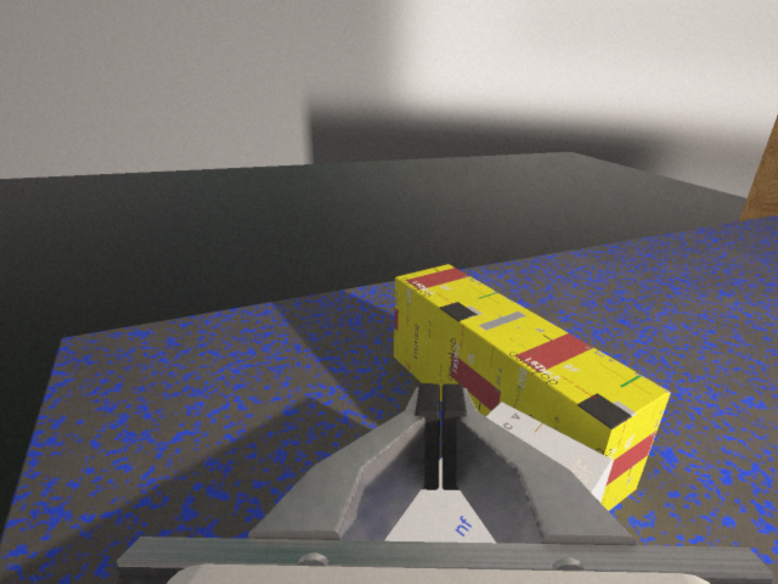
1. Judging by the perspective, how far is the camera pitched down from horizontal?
approx. 27 degrees
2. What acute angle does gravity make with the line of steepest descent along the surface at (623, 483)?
approx. 0 degrees
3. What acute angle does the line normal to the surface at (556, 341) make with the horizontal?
approx. 90 degrees
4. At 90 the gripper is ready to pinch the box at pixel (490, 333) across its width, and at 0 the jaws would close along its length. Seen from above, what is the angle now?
approx. 53 degrees
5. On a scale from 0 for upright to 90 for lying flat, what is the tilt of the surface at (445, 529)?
approx. 90 degrees
